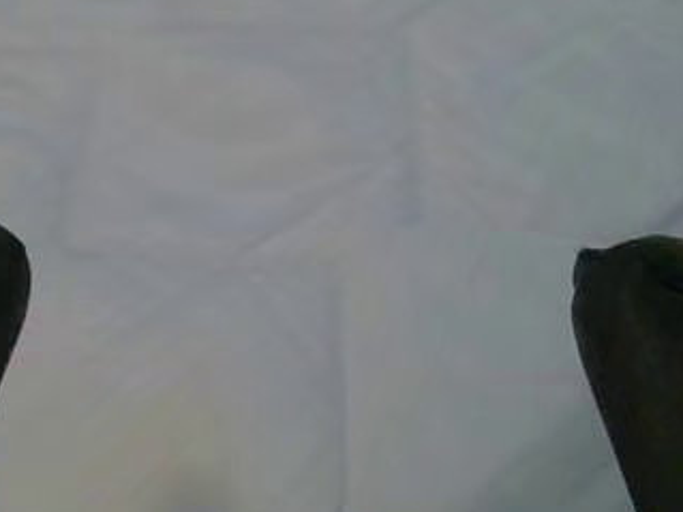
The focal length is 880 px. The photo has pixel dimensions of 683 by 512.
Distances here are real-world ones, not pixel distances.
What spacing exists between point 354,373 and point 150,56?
16.2cm

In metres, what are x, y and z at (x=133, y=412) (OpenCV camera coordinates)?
(-0.065, 0.049, 0.274)

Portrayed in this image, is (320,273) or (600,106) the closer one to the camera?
(320,273)

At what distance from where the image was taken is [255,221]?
0.315 metres

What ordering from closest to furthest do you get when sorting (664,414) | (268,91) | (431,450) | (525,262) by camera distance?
(664,414) < (431,450) < (525,262) < (268,91)

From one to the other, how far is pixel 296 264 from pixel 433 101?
9.1 cm

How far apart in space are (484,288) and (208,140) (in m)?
0.115

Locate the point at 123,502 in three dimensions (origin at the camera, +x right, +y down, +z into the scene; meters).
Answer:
(-0.064, 0.073, 0.259)

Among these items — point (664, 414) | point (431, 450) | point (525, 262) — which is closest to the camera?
point (664, 414)

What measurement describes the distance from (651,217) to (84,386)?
0.208 meters

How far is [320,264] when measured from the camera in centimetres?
30.6

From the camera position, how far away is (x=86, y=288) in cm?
29.7

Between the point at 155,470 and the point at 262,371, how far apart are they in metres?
0.045

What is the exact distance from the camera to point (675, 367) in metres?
0.089

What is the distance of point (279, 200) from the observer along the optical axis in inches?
12.62

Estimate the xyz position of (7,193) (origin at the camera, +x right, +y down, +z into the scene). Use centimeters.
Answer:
(-12.5, -2.3, 31.9)

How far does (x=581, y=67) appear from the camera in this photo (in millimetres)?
362

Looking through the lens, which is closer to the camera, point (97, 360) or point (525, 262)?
point (97, 360)

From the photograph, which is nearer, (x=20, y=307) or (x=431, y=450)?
(x=20, y=307)

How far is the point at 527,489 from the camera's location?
28.7 centimetres

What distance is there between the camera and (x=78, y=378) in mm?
278

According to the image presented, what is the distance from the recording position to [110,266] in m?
0.302

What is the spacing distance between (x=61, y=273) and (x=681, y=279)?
0.800 feet
